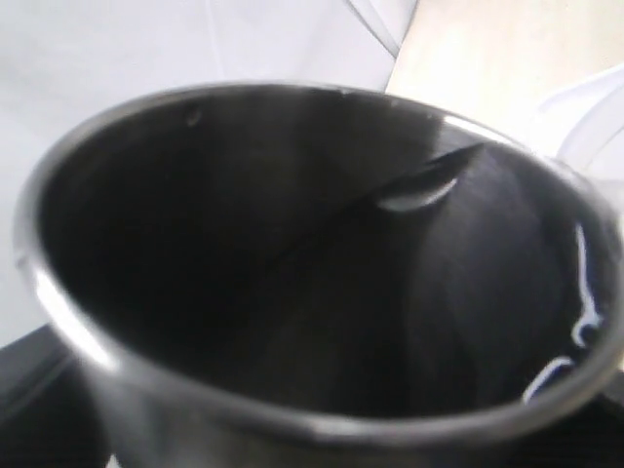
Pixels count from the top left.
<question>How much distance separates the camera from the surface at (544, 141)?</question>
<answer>0.373 m</answer>
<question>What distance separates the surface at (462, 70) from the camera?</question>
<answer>0.539 m</answer>
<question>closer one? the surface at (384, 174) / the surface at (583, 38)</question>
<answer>the surface at (384, 174)</answer>
